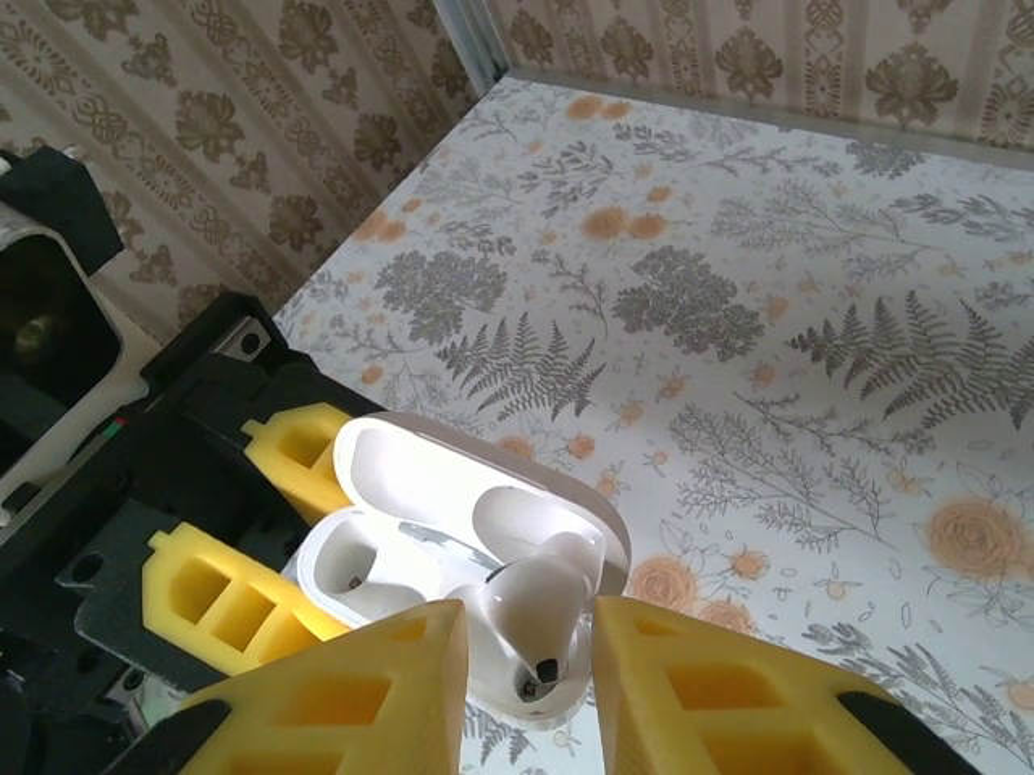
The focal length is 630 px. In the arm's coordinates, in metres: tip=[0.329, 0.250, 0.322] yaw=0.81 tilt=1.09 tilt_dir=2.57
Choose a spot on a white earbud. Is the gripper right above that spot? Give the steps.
White earbud: at (542, 620)
Spot straight below the gripper: (535, 631)
Error right in the image ≈ 0.000 m
Error up in the image ≈ 0.001 m
Image right, in the arm's axes = (cos(yaw), sin(yaw)) = (cos(0.81), sin(0.81)) = (0.689, 0.724)
Image up, in the arm's axes = (-sin(yaw), cos(yaw)) = (-0.724, 0.689)
Move = error right × image right + error up × image up = 0.000 × (0.689, 0.724) + 0.001 × (-0.724, 0.689) = (-0.001, 0.001) m
Goal = tip + move = (0.329, 0.250) + (-0.001, 0.001) = (0.328, 0.251) m
Distance to move = √((-0.001)² + 0.001²) = 0.001 m
Lined up (within 0.02 m)? 0.001 < 0.02, so yes
